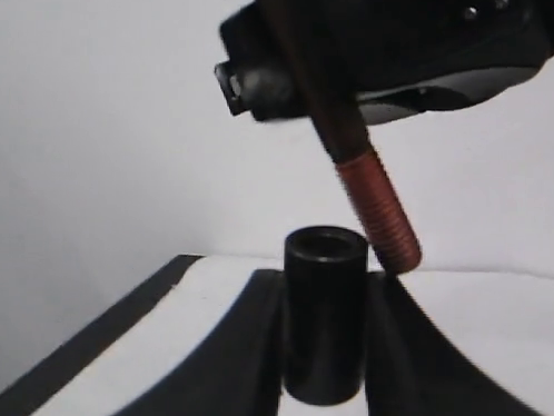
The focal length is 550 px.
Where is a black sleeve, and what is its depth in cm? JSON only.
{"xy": [326, 314], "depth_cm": 10.7}
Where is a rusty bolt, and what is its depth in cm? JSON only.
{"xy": [328, 112], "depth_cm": 10.1}
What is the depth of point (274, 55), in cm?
10.0
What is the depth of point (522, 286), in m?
0.696
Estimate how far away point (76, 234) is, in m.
0.891
